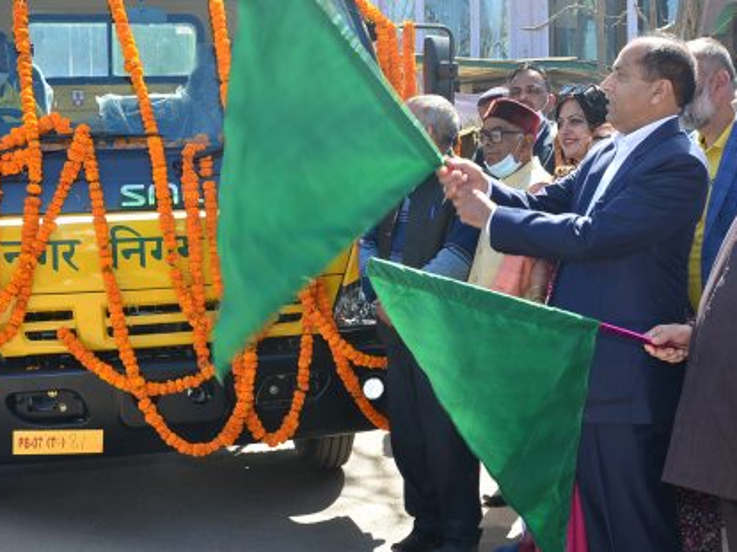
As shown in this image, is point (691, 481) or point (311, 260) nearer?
point (311, 260)

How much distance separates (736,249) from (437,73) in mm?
2984

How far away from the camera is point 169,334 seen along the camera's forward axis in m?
5.03

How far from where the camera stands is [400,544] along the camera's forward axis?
16.9 feet

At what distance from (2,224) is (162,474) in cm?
195

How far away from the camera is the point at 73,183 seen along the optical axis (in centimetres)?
509

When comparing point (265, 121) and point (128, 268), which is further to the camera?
point (128, 268)

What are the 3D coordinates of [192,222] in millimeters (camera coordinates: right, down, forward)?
(-727, -220, 5030)

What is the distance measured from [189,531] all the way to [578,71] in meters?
11.6

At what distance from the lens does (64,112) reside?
5432 millimetres

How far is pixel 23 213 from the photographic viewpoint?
4955mm

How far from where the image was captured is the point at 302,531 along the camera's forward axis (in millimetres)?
5452

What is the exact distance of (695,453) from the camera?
3441 millimetres

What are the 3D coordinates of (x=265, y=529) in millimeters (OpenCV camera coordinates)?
(-459, 1129, 5464)

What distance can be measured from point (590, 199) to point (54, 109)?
8.54 ft

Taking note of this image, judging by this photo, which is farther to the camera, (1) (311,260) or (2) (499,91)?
(2) (499,91)

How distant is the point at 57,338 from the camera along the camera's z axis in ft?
16.1

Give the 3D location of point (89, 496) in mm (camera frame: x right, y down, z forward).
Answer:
(-1375, 1086, 6016)

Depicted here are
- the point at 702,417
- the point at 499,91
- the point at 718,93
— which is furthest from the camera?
the point at 499,91

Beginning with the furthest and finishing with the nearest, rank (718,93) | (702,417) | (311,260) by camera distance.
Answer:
(718,93) > (702,417) > (311,260)

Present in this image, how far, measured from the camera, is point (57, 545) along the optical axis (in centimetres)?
528

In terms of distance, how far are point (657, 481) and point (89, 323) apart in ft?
7.58

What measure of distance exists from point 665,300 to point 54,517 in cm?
317
